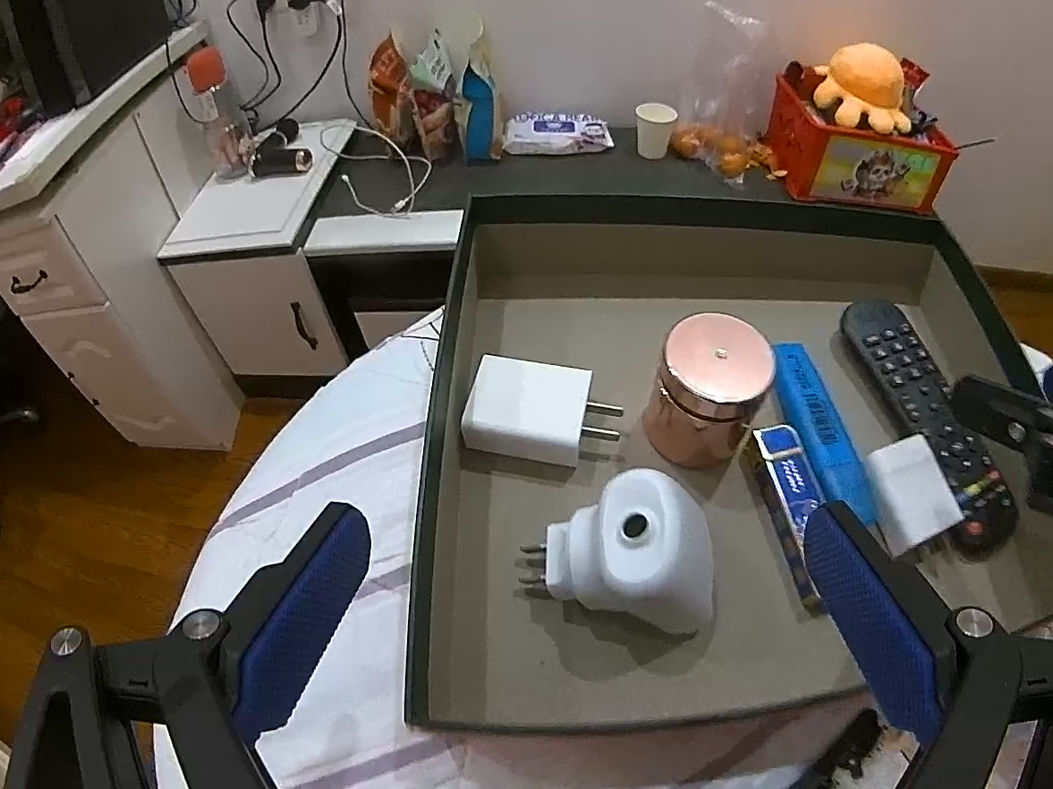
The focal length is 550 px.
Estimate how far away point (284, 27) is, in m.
0.802
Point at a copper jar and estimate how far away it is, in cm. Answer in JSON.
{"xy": [717, 365], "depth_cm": 20.6}
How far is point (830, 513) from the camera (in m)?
0.100
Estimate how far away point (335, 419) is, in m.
0.249
